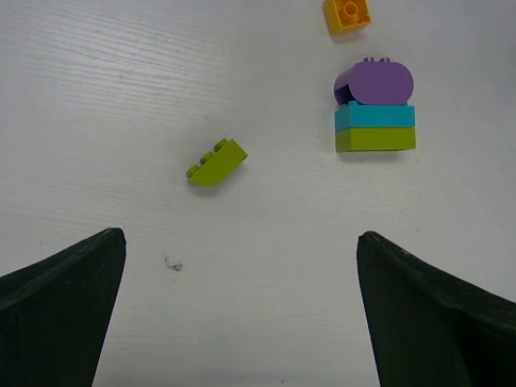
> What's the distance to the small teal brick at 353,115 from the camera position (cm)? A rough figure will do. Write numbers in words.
Thirty-five centimetres.
